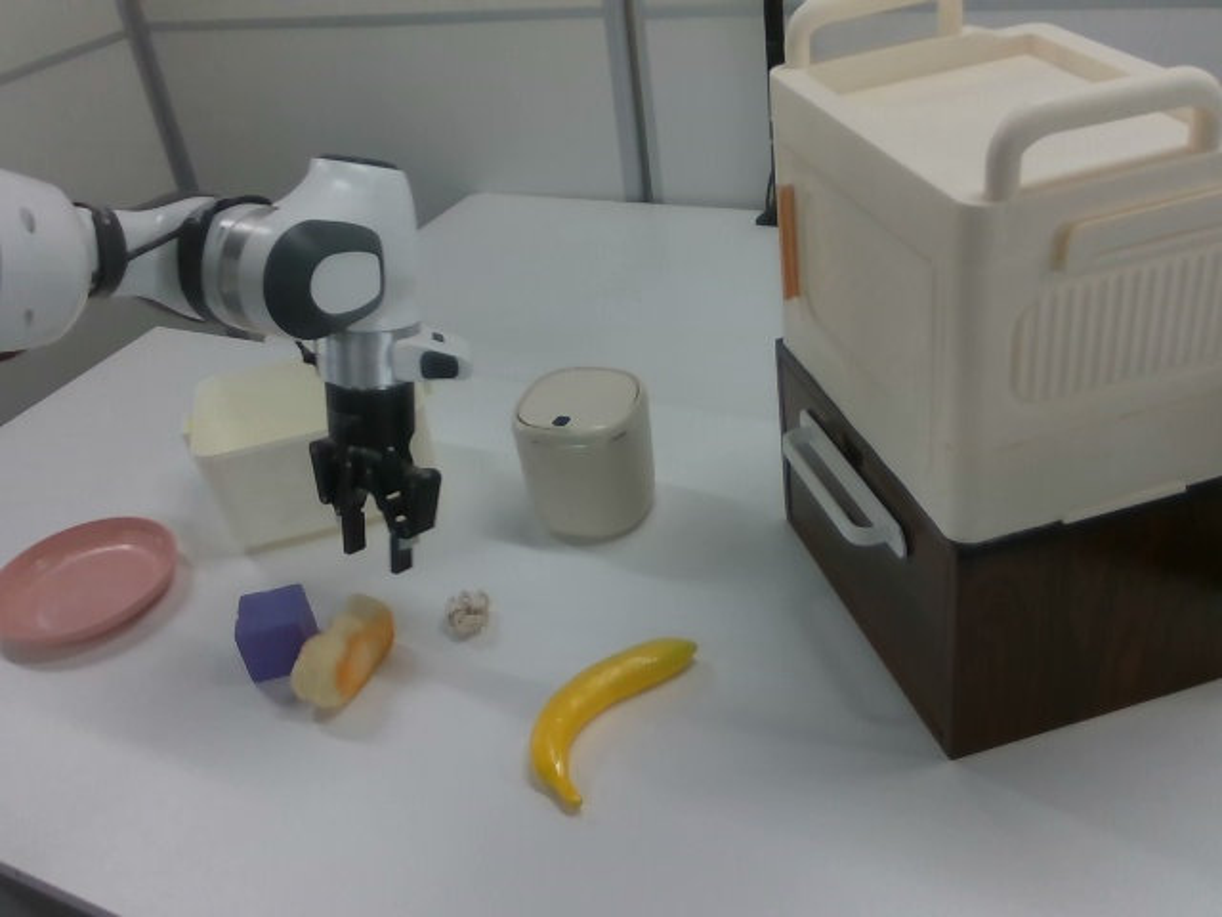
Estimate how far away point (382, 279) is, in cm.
91.8
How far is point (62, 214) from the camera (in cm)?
66.6
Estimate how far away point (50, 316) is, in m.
0.666
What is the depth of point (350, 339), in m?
0.931
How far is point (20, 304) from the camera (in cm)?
64.3
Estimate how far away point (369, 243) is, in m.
0.879
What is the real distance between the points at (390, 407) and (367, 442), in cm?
3.5
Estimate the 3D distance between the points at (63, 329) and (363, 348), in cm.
27.8
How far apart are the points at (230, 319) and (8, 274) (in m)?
0.245
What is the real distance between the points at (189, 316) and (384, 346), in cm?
15.1
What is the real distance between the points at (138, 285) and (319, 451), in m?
0.234
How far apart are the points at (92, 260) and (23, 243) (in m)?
0.057
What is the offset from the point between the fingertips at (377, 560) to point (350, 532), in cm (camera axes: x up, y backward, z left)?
2.6, -0.2, 2.5
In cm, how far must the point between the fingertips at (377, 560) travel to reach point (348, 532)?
3.7
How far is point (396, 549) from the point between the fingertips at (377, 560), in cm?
4.3
